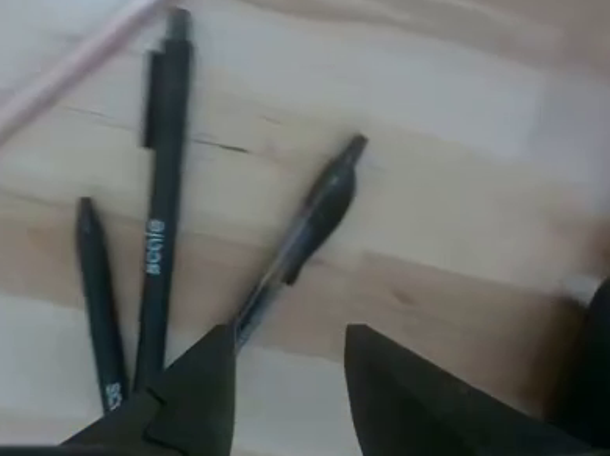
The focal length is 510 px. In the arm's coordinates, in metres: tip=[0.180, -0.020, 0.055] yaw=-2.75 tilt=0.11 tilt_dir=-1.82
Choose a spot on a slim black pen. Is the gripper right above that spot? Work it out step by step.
Slim black pen: pixel (326, 205)
Going straight down, the gripper lands at: (260, 253)
Offset right in the image ≈ 0.022 m
Offset up in the image ≈ 0.017 m
Image right, in the arm's axes = (cos(yaw), sin(yaw)) = (cos(-2.75), sin(-2.75)) = (-0.924, -0.382)
Image up, in the arm's axes = (-sin(yaw), cos(yaw)) = (0.382, -0.924)
Move = offset right × image right + offset up × image up = 0.022 × (-0.924, -0.382) + 0.017 × (0.382, -0.924) = (-0.014, -0.024) m
Goal = tip + move = (0.180, -0.020) + (-0.014, -0.024) = (0.166, -0.044) m
Length of the move = √((-0.014)² + (-0.024)²) = 0.028 m
Lined up (within 0.02 m)? 0.028 ≥ 0.02, so no
